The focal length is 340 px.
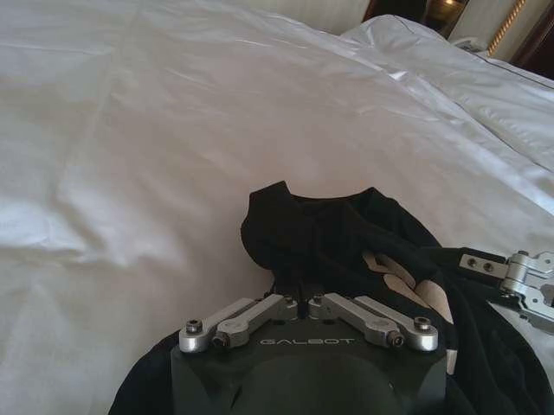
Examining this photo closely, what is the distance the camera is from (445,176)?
47.5 centimetres

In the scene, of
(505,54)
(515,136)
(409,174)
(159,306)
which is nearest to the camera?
(159,306)

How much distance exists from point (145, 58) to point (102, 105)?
165mm

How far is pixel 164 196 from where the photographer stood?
275 millimetres

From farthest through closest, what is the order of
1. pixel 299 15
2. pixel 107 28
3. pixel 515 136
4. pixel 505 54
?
pixel 299 15, pixel 505 54, pixel 515 136, pixel 107 28

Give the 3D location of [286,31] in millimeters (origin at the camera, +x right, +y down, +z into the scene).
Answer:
(21, -525, 985)

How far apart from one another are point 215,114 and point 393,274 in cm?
28.7

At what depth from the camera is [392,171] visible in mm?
443

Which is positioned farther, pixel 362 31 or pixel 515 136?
pixel 362 31

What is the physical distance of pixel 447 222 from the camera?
0.392m

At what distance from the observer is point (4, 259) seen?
192 millimetres

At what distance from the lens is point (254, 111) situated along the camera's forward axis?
0.456 m

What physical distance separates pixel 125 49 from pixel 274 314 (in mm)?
465

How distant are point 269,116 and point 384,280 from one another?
0.300 m

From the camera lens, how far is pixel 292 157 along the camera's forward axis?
39.0cm

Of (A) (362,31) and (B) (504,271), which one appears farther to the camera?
(A) (362,31)

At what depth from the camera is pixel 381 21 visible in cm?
126.4

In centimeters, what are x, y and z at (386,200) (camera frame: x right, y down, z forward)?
(9.5, -1.0, 30.1)

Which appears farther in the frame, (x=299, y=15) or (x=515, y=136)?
(x=299, y=15)

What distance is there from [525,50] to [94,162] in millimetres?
2115

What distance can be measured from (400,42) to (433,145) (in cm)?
76.2

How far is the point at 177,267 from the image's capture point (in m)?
0.229

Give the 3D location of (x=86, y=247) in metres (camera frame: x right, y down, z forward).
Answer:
(-0.123, 0.023, 0.218)
